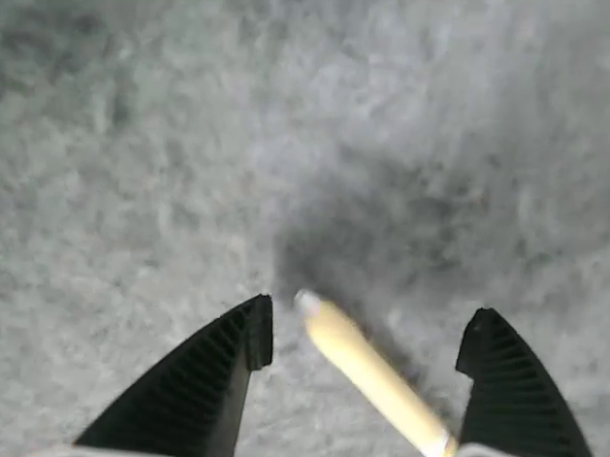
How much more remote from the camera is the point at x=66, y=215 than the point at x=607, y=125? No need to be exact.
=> 2 centimeters
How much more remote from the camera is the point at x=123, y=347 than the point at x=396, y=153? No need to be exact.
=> 4 centimeters
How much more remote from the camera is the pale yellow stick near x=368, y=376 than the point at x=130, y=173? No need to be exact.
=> 2 centimeters
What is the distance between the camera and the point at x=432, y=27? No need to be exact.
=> 9 centimeters
